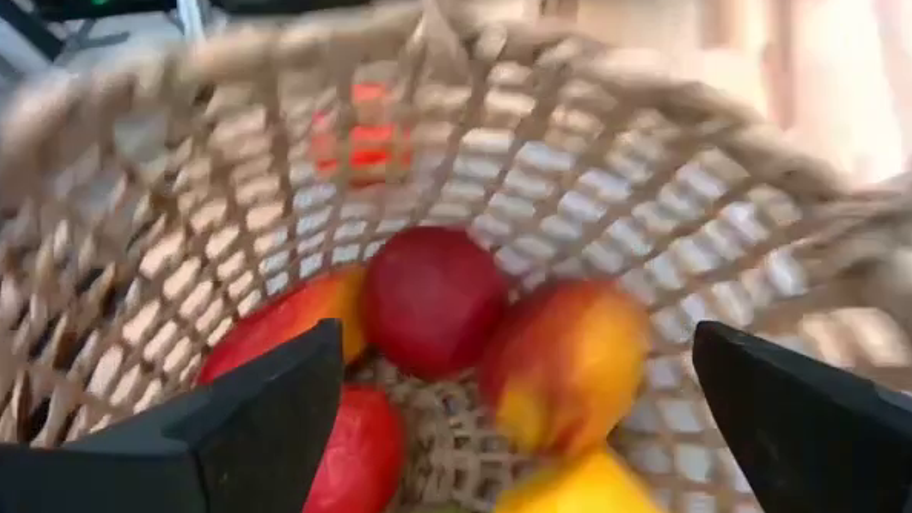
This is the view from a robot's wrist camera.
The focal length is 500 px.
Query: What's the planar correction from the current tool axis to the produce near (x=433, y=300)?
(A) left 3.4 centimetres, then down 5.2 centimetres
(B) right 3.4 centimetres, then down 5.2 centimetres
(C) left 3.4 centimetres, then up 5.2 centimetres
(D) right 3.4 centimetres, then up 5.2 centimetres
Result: (A) left 3.4 centimetres, then down 5.2 centimetres
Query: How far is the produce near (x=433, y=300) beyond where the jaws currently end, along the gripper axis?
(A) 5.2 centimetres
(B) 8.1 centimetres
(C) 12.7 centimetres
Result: (C) 12.7 centimetres
